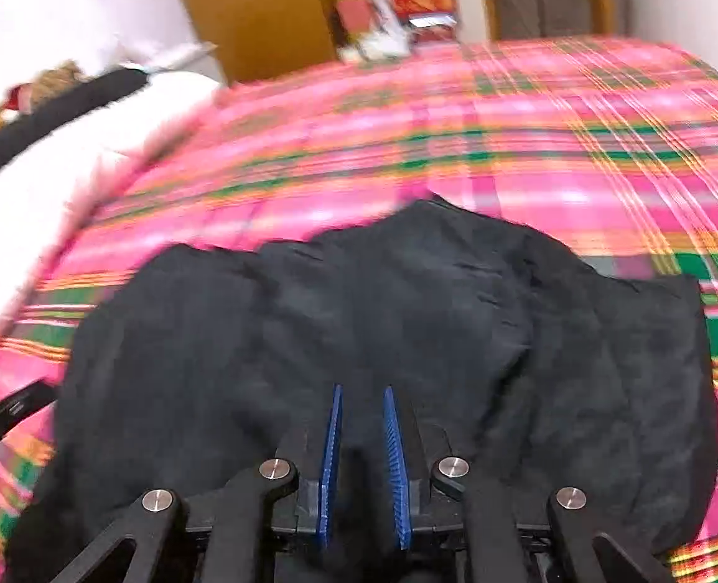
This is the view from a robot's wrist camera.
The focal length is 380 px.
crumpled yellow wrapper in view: no
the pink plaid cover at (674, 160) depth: 33.6 cm
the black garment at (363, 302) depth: 19.0 cm
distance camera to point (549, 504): 6.3 cm
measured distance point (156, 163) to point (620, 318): 93.8 cm
